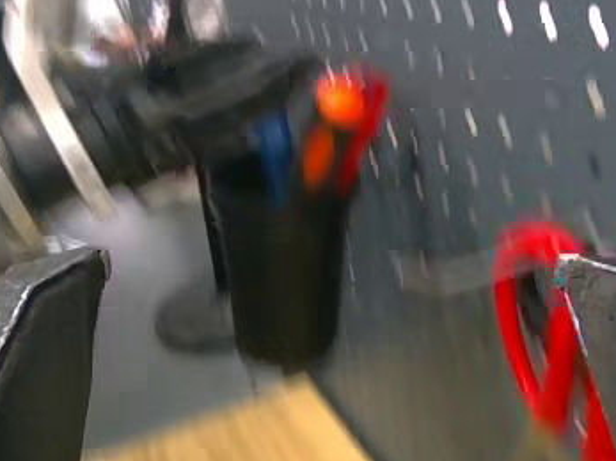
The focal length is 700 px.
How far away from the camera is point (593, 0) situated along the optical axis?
20.7cm

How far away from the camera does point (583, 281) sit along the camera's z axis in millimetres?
105

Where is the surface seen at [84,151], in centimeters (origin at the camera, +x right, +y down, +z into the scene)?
(-9.0, -3.2, 27.7)

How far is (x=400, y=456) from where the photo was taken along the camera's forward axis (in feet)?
1.595

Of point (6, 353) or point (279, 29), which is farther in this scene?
point (279, 29)

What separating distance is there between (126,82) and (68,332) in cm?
21.5

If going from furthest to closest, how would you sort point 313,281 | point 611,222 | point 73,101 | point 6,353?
point 313,281
point 73,101
point 611,222
point 6,353

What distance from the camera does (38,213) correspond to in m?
0.283

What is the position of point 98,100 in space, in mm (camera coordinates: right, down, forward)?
(-85, -53, 279)

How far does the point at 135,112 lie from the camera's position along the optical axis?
0.278 m

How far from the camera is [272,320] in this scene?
0.383 m

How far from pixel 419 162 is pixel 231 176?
92 millimetres

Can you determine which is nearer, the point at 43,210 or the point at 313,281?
the point at 43,210

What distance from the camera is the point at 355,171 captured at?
0.342 m

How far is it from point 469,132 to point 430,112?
0.092 feet

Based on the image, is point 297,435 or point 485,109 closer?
point 485,109

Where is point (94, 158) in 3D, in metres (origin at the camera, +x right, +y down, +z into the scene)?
(-0.086, -0.029, 0.279)

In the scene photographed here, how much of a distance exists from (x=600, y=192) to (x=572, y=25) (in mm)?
53

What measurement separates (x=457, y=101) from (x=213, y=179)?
0.128 metres

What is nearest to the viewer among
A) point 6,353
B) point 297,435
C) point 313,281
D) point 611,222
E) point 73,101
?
point 6,353

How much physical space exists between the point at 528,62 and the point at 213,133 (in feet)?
0.413

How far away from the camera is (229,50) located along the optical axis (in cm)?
28.9

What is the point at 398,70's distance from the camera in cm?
31.8
